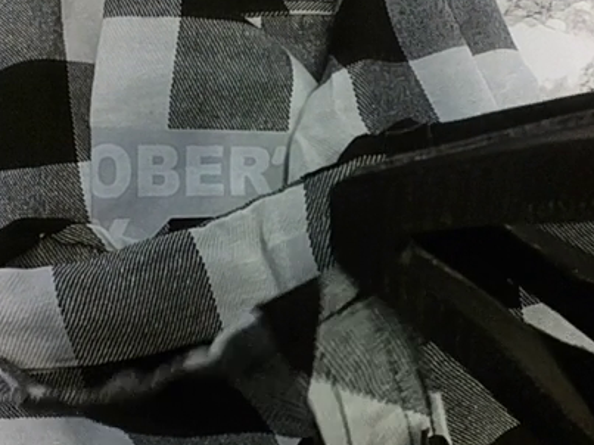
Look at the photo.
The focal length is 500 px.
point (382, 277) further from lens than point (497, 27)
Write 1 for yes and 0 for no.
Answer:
0
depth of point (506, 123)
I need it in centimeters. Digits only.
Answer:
9.1
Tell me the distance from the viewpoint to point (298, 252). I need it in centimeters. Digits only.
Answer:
12.3
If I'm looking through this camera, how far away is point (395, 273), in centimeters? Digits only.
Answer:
8.2
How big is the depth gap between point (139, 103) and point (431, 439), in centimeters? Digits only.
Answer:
5.4
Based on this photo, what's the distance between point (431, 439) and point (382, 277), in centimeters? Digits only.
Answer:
3.4
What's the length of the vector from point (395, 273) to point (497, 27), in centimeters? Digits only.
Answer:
15.4
